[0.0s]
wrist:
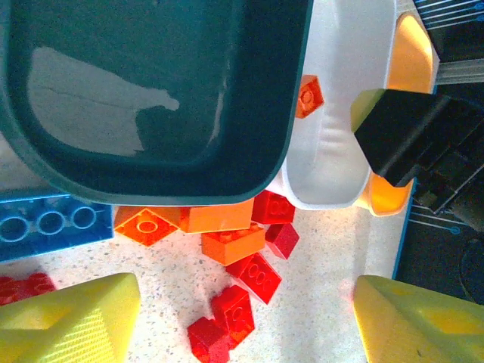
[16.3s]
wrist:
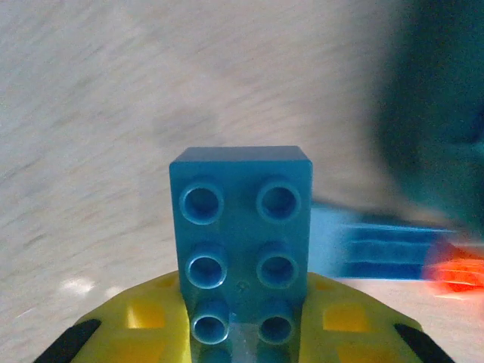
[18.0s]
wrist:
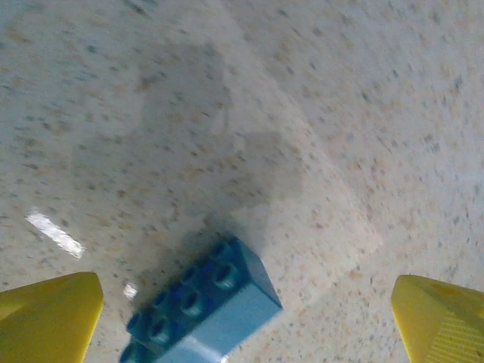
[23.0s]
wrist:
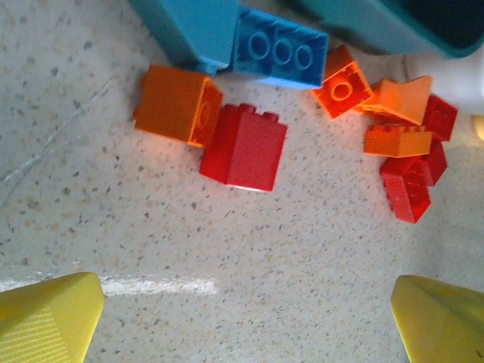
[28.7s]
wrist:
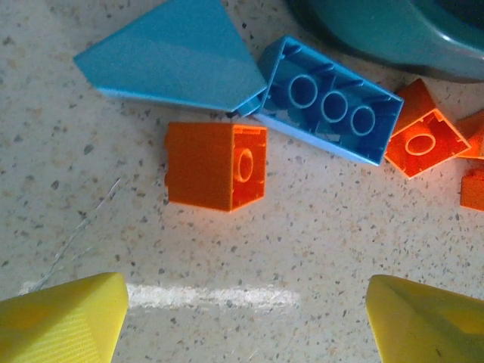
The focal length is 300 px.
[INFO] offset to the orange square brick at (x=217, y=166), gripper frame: Left by 0.011 m, up by 0.029 m, forward by 0.029 m.
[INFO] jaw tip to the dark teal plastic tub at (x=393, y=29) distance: 0.094 m.
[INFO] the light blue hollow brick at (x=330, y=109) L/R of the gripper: Right.
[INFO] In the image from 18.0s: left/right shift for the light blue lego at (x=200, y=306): Left by 0.016 m.
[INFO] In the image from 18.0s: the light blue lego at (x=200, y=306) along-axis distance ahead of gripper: 0.006 m.
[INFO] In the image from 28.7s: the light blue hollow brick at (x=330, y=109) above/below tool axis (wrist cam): Up by 0.043 m.
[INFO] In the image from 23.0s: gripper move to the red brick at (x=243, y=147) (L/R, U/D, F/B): Left by 0.002 m, up by 0.020 m, forward by 0.074 m.
